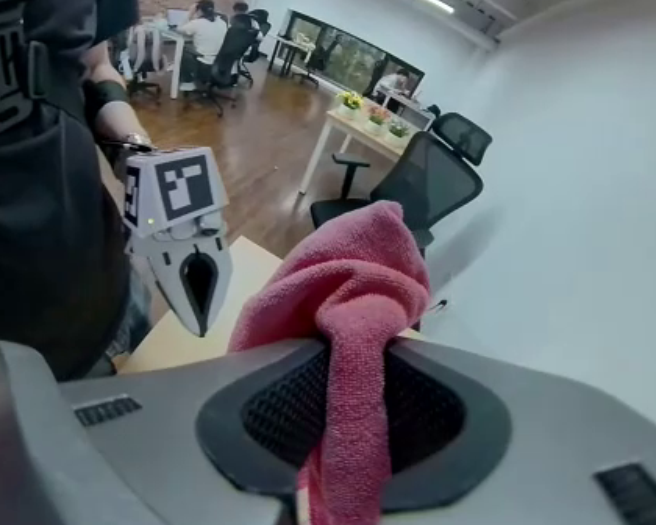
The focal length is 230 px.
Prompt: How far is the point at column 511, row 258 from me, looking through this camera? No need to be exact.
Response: 93 centimeters.

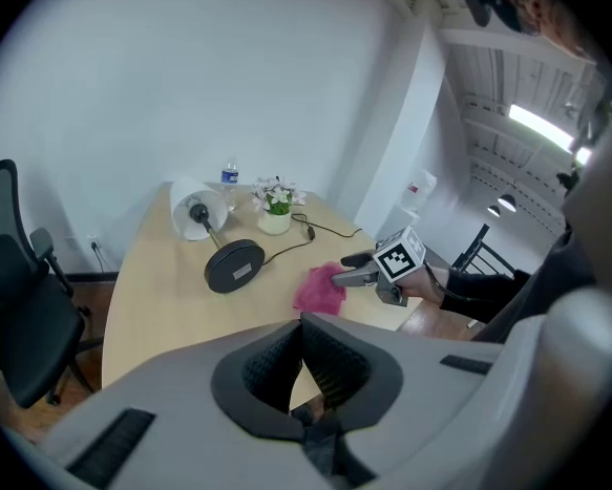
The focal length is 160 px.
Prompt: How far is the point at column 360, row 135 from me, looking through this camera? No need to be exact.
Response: 110 centimeters.

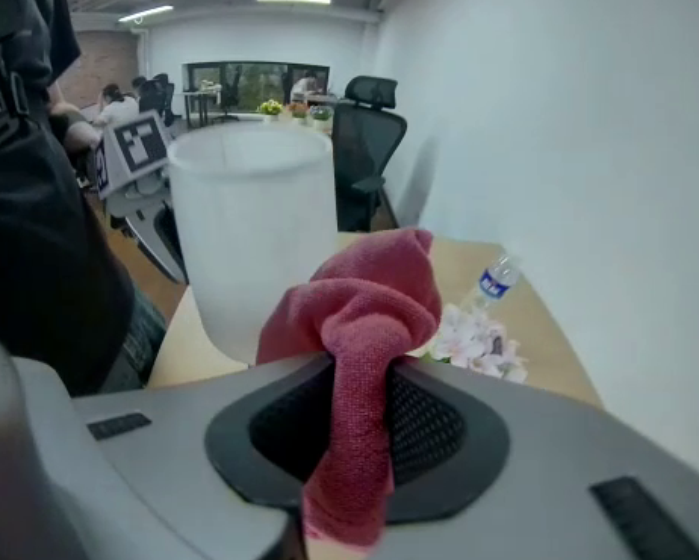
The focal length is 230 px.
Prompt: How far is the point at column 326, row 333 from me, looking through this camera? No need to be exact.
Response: 10 centimeters.

